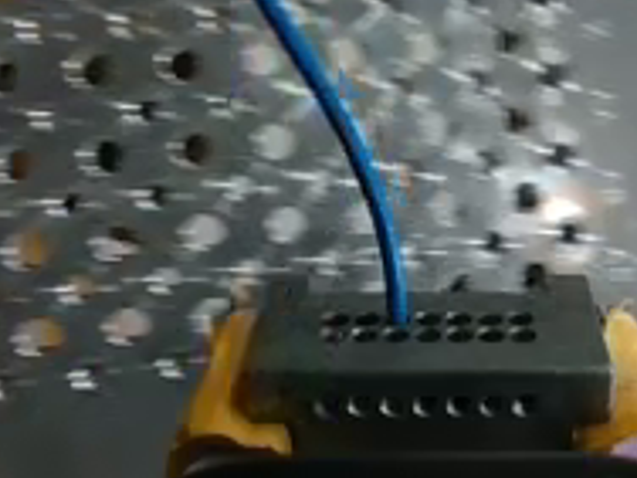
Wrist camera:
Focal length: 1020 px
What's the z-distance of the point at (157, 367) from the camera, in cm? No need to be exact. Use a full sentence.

From the lens, the point at (157, 367) is about 25 centimetres away.

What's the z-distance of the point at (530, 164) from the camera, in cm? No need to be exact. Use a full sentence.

From the lens, the point at (530, 164) is about 25 centimetres away.

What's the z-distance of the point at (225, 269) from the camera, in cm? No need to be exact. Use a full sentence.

From the lens, the point at (225, 269) is about 25 centimetres away.

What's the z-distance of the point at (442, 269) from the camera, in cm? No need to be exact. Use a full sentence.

From the lens, the point at (442, 269) is about 25 centimetres away.

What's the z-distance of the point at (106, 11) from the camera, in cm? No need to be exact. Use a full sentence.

From the lens, the point at (106, 11) is about 24 centimetres away.

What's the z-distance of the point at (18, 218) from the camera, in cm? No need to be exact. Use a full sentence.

From the lens, the point at (18, 218) is about 24 centimetres away.

